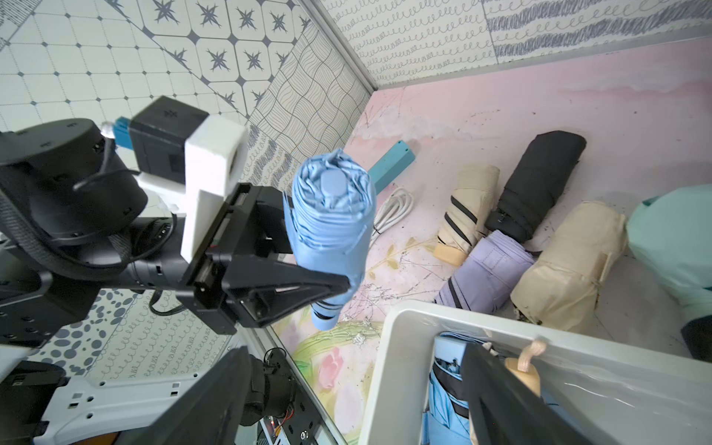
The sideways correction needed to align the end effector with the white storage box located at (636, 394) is 0.275 m right.
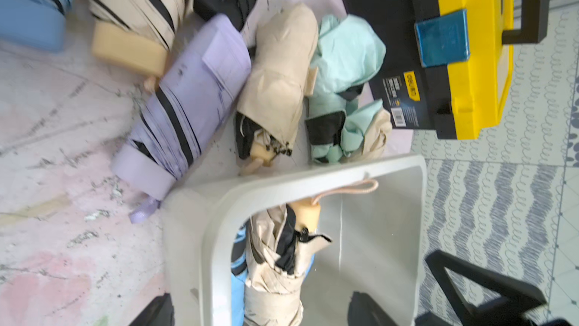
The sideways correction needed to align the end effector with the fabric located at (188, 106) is 0.062 m left.
